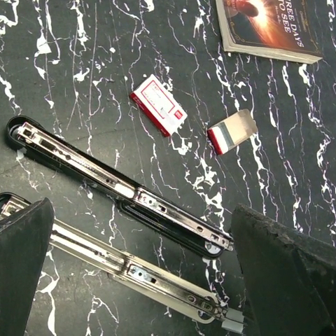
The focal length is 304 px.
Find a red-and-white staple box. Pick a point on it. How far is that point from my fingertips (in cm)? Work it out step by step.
Where the fingertips would meet: at (139, 206), depth ≈ 14.9 cm
Red-and-white staple box: at (159, 105), depth ≈ 36.5 cm
Forward = object depth - fingertip depth = 36.5 - 14.9 = 21.6 cm
Right of the fingertips ≈ 2.0 cm
Down from the fingertips ≈ -9.7 cm
Straight-line distance = √(forward² + right² + down²) = √(21.6² + 2.0² + (-9.7)²) = 23.8 cm
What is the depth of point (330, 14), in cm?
58.9
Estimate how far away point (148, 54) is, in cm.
38.0
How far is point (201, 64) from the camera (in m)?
0.419
